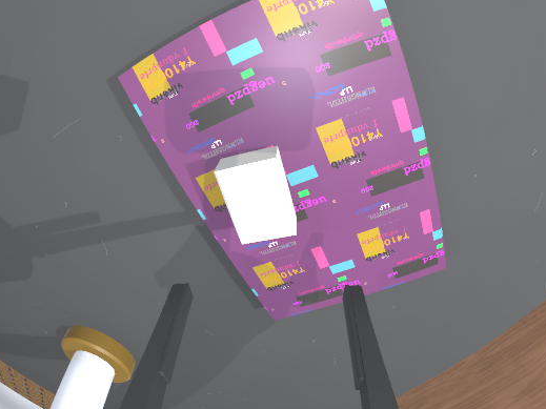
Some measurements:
How far is the block at x=257, y=195 from where the picture was taken in inches?

Depth: 5.8 inches.

Which sits further from the lens, point x=304, y=340 or the book at x=325, y=129?

The farther one is point x=304, y=340.

Is the camera closer to point x=221, y=22 than to point x=103, y=104? (Y/N)

Y.

Any idea how far the block at x=257, y=195 is from point x=179, y=28 in inches?

I'd say 3.7 inches.

